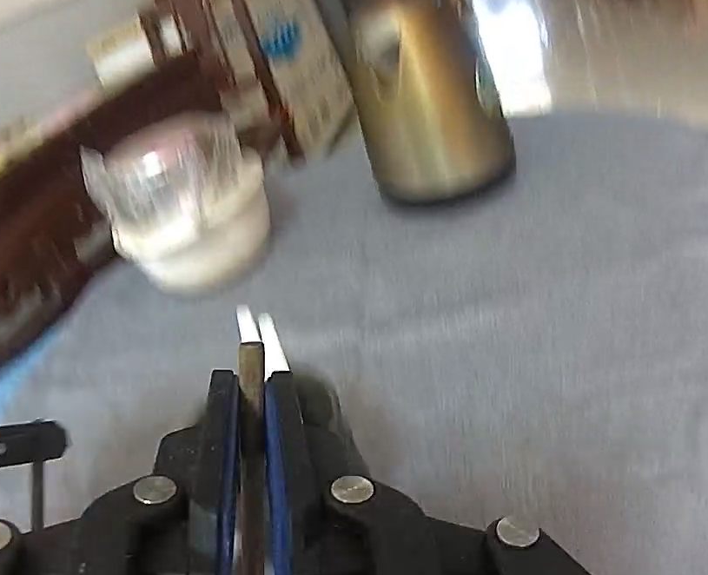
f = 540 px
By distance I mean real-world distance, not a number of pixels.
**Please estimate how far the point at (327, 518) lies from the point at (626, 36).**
292.2 cm

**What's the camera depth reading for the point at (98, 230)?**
67.5 cm

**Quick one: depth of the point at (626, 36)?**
226.9 cm

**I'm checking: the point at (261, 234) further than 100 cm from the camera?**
No

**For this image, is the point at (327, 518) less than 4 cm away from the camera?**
No

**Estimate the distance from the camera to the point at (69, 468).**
37.7 cm

